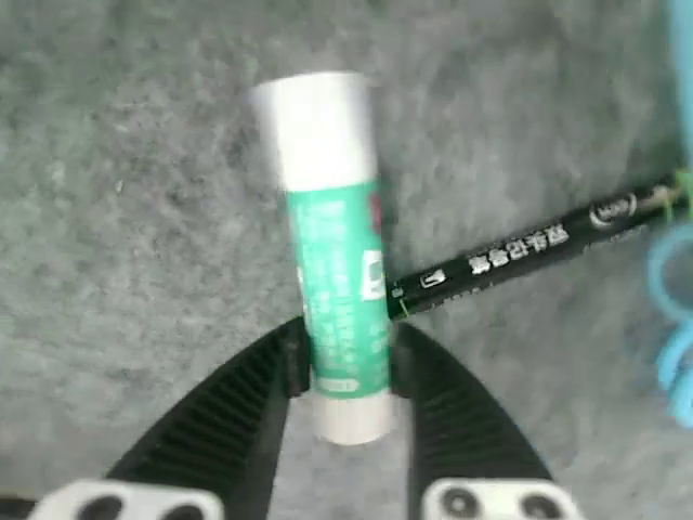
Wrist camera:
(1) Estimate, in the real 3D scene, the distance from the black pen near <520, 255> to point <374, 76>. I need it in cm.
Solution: I get 5.8 cm.
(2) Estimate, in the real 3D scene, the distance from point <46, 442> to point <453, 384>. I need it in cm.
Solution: I get 13.1 cm.
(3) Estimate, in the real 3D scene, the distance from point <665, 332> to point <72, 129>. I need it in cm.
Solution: I get 16.7 cm.
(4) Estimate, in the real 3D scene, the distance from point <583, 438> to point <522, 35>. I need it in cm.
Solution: I get 12.2 cm.
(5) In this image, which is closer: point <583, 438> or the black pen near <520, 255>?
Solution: The black pen near <520, 255>, I think.
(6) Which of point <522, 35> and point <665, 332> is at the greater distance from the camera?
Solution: My answer is point <665, 332>.
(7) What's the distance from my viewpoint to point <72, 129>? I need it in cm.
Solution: The camera is 11.6 cm from point <72, 129>.
